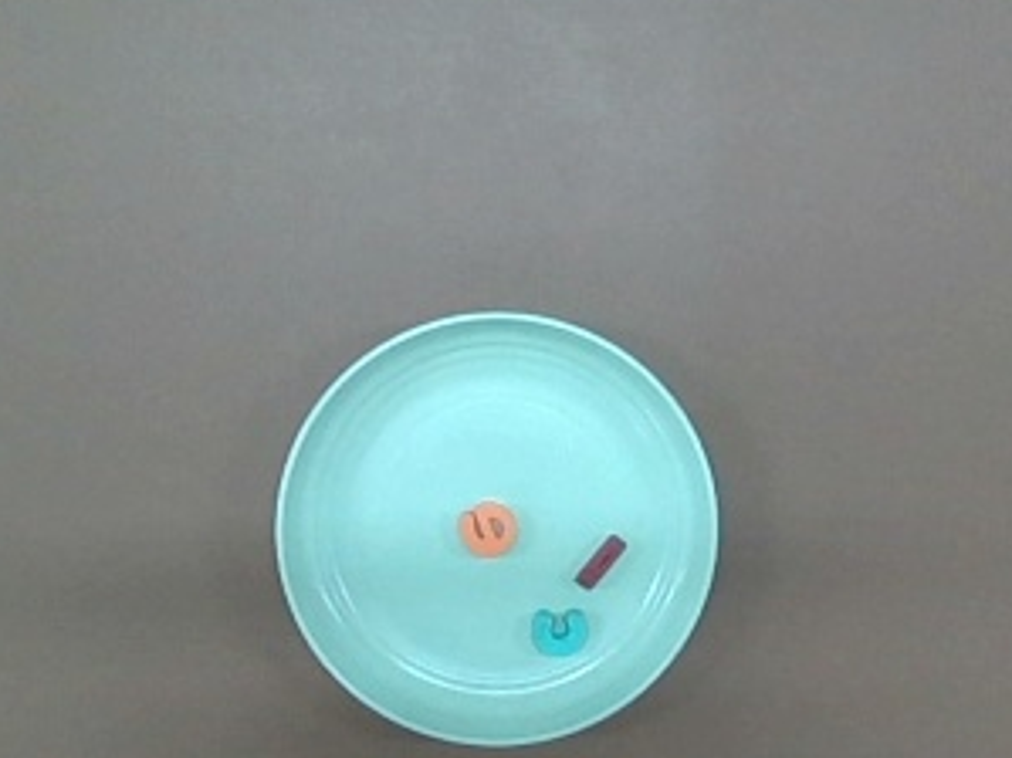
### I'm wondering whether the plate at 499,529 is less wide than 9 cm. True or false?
false

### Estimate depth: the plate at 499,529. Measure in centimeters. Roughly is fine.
61 cm

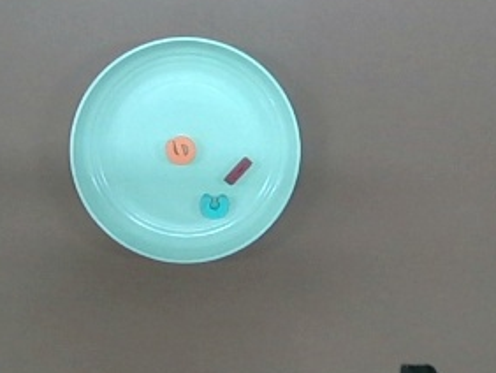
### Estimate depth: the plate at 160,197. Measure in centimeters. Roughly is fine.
61 cm

